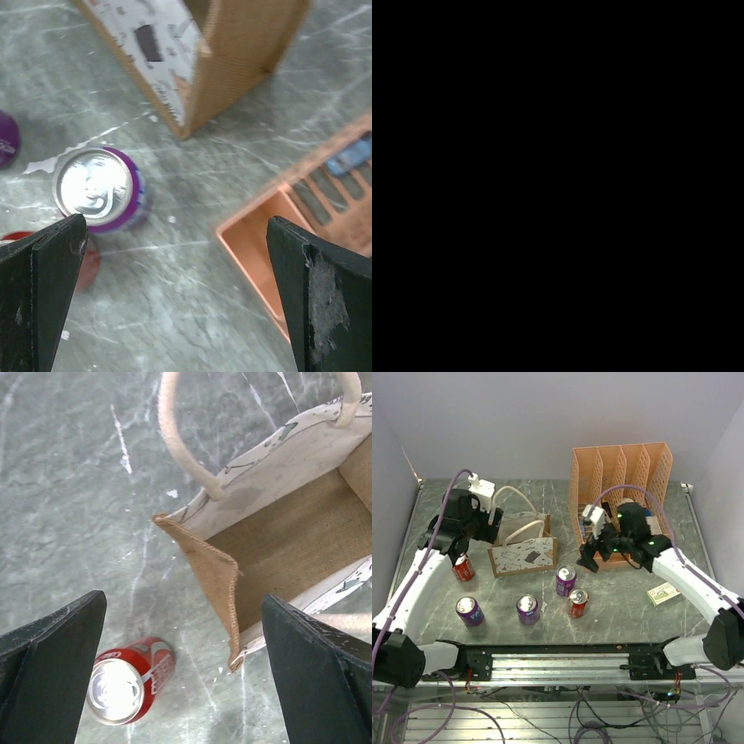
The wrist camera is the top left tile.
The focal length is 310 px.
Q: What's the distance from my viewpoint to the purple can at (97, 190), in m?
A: Close to 0.213 meters.
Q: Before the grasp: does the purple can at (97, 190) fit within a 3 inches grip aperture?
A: Yes
